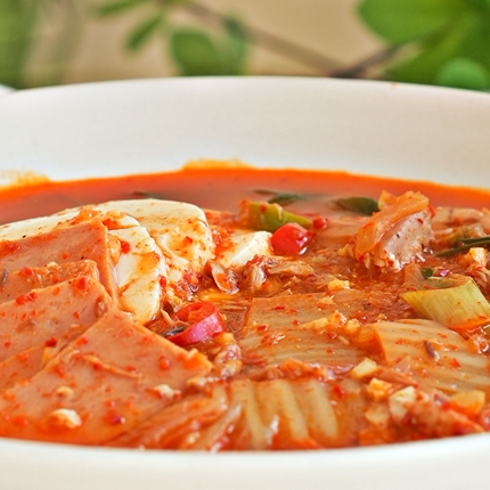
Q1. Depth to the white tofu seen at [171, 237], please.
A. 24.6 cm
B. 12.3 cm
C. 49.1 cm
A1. C.

